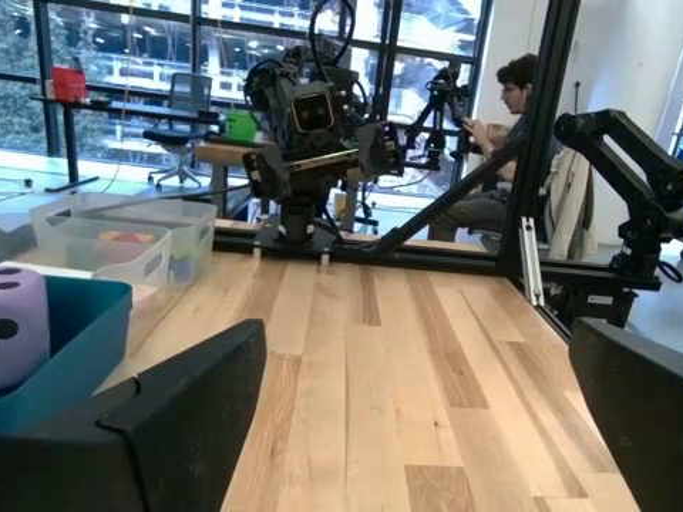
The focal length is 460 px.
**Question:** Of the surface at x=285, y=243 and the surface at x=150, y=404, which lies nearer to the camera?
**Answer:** The surface at x=150, y=404 is closest.

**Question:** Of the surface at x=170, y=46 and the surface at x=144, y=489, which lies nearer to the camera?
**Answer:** The surface at x=144, y=489 is closest.

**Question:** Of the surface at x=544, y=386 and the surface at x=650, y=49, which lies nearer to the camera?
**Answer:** The surface at x=544, y=386 is closest.

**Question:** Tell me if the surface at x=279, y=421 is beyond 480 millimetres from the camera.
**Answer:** nope

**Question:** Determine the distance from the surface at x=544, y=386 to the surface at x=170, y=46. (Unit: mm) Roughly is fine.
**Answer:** Close to 4282 millimetres.

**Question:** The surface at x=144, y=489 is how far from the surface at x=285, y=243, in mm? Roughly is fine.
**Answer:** About 690 millimetres, straight-line.

